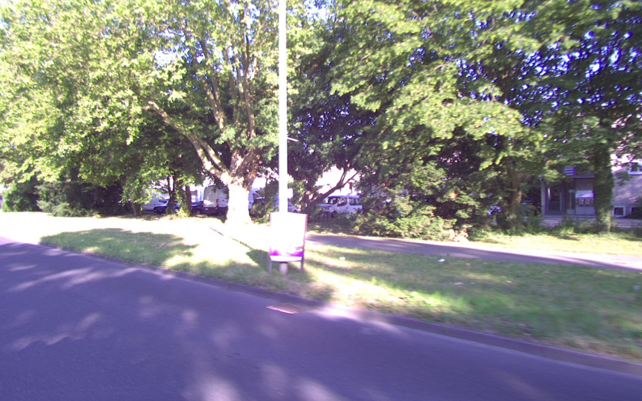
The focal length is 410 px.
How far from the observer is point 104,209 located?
35981 mm

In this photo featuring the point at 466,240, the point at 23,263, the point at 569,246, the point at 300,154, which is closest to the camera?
the point at 23,263

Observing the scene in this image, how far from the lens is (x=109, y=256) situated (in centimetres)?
1051

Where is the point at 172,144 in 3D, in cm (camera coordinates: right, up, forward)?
(-1105, 408, 2963)

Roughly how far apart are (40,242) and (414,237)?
13.3 metres

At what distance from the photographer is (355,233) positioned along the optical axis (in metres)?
15.0

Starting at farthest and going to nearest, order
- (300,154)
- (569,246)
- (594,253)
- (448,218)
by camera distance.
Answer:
(300,154), (448,218), (569,246), (594,253)

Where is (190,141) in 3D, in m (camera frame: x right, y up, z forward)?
(-8.51, 3.71, 25.86)

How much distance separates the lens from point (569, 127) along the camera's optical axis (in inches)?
524

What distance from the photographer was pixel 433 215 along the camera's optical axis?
52.6ft

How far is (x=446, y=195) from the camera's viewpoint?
15907mm

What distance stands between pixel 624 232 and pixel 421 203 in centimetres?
684

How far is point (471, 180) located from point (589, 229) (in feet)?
16.5

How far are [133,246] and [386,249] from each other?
22.0ft

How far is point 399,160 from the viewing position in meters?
15.9

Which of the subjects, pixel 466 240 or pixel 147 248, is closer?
pixel 147 248

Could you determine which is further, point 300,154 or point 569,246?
point 300,154

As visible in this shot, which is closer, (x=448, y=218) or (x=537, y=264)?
(x=537, y=264)

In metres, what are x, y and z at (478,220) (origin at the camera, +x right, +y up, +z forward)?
(5.84, -0.71, 15.47)

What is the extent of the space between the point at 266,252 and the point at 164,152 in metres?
18.3

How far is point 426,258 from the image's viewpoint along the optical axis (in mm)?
8578

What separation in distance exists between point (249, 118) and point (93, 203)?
2575 cm

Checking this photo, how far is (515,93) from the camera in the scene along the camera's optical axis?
17.2 m
